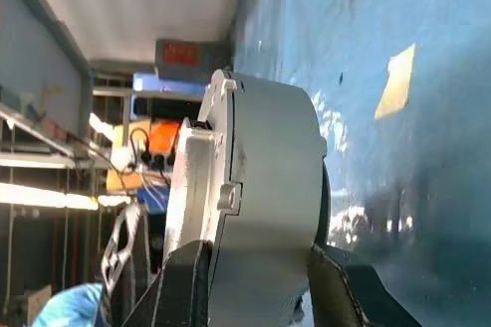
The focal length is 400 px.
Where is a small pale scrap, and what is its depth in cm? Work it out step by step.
Position in the image: (392, 101)
Endpoints: (389, 113), (407, 48)
Apparent size = √((407 - 389)² + (113 - 48)²) = 67 px
Actual size ≈ 2.5 cm
Depth = focal length · actual size / apparent size = 400 · 2.5 / 67 = 14.9 cm
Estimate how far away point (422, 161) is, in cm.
13.8
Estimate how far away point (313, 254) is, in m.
0.10
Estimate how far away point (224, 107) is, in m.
0.10
